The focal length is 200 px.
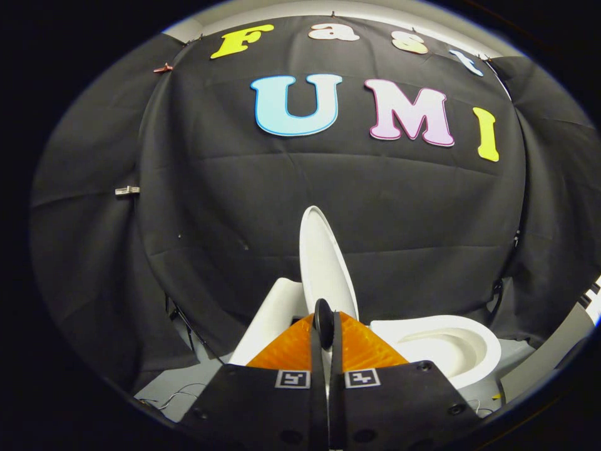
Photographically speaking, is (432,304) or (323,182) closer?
(323,182)

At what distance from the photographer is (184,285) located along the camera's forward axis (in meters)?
0.79

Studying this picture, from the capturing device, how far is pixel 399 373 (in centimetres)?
5.4

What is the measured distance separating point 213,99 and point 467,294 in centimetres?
155.8

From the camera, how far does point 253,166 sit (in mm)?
659

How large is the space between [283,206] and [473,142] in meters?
0.87

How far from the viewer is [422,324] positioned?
1.495ft

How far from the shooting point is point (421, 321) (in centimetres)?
46.8

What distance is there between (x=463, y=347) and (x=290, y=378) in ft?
2.39

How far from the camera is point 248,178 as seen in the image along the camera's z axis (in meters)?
0.67

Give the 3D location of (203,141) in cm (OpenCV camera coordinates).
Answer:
(-36.4, -34.6, 63.1)

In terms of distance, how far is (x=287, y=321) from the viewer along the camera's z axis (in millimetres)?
361

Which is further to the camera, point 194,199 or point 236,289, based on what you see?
point 236,289

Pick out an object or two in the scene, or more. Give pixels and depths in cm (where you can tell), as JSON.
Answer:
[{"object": "pale slanted panel", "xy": [554, 351]}, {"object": "thin cable", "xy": [176, 396]}, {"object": "white toilet lid", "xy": [323, 257]}, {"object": "white tank", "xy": [273, 319], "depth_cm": 35.5}]

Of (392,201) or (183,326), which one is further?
(183,326)

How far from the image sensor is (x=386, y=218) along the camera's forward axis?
2.278ft

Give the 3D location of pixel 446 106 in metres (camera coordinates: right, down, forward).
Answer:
(0.571, -0.585, 0.547)

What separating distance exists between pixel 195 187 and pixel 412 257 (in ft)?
2.92
